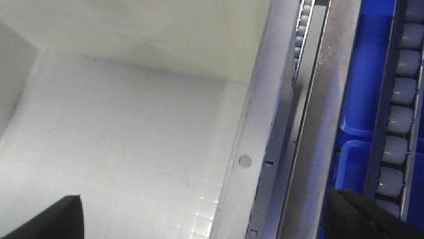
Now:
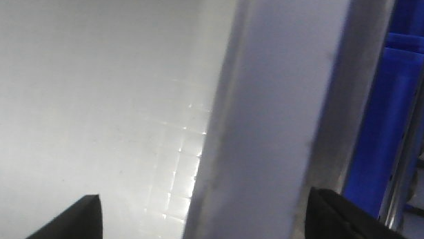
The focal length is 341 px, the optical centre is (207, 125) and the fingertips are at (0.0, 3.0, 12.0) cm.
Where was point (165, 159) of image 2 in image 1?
[195, 188]
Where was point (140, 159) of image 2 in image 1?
[176, 188]
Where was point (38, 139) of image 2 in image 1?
[101, 175]
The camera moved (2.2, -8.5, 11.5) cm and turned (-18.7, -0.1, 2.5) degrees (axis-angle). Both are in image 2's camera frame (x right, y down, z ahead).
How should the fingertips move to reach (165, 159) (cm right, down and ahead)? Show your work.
In image 1: (195, 188)
Lens distortion: small
Without the rotation = (195, 188) rotated by (18.7, 0.1, -2.5) degrees = (196, 76)
Disparity in y = 76 - 159 = -83 px
Pixels from centre = 76 - 125 = -49 px
Depth = (focal length × move down - pixels from centre × move ahead) / disparity = (341 × (-8.5) - (-49) × 11.5) / (-83) = (-2898.5 - (-563.5)) / (-83) = -2335 / (-83) = 28.1 cm
Right of the camera = (x - centre x) × depth / focal length = (165 - 207) × 28.1 / 341 = -3.5 cm
Down from the camera = (y - centre y) × depth / focal length = (159 - 125) × 28.1 / 341 = 2.8 cm
From the fingertips = (right, down, depth) - fingertips = (-3.5, 2.8, 28.1) - (0.0, 3.0, 12.0) = (-3.5, -0.2, 16.1) cm
Between the fingers? no
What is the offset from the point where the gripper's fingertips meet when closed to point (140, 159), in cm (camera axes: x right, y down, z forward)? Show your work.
In image 1: (176, 188)
Lens distortion: small
Without the rotation = (176, 188) rotated by (18.7, 0.1, -2.5) degrees = (177, 77)
Disparity in y = 77 - 159 = -82 px
Pixels from centre = 77 - 125 = -48 px
Depth = (focal length × move down - pixels from centre × move ahead) / disparity = (341 × (-8.5) - (-48) × 11.5) / (-82) = (-2898.5 - (-552)) / (-82) = -2346.5 / (-82) = 28.6 cm
Right of the camera = (x - centre x) × depth / focal length = (140 - 207) × 28.6 / 341 = -5.6 cm
Down from the camera = (y - centre y) × depth / focal length = (159 - 125) × 28.6 / 341 = 2.9 cm
From the fingertips = (right, down, depth) - fingertips = (-5.6, 2.9, 28.6) - (0.0, 3.0, 12.0) = (-5.6, -0.1, 16.6) cm
Between the fingers? no
